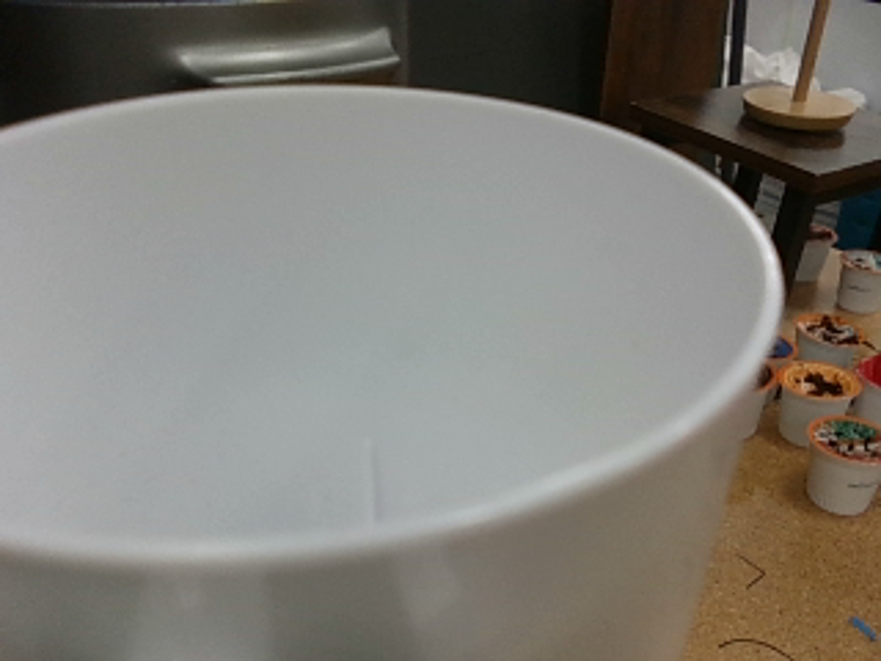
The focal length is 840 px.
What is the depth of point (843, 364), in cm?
59.8
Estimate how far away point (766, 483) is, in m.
0.52
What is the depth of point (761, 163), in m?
0.61
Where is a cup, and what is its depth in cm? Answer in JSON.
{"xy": [846, 444], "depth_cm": 49.2}
